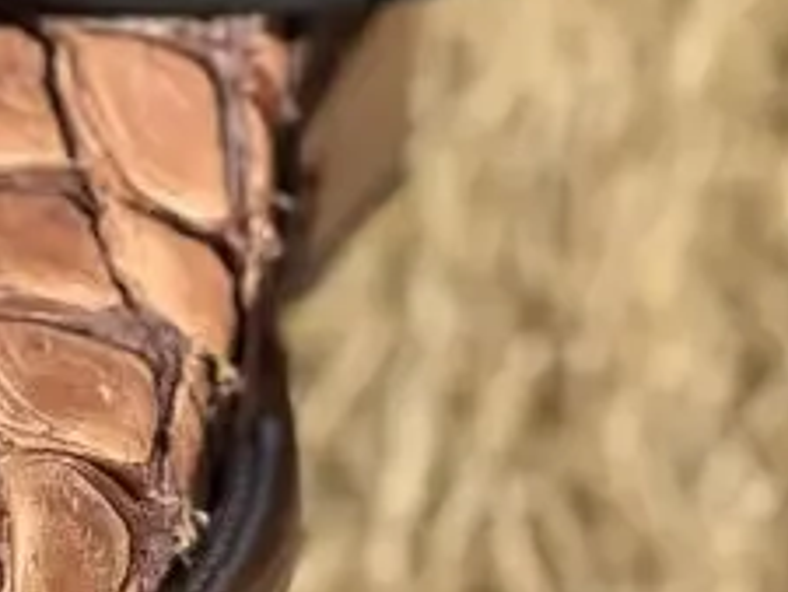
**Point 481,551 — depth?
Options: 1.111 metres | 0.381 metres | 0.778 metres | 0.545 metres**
0.778 metres

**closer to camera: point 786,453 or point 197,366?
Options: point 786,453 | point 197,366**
point 197,366

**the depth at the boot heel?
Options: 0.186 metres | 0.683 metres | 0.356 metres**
0.683 metres

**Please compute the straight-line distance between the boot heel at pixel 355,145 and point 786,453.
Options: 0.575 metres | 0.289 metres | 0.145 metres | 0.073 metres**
0.145 metres

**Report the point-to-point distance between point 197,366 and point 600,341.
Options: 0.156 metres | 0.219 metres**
0.219 metres

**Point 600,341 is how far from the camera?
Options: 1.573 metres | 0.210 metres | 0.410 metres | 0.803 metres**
0.803 metres

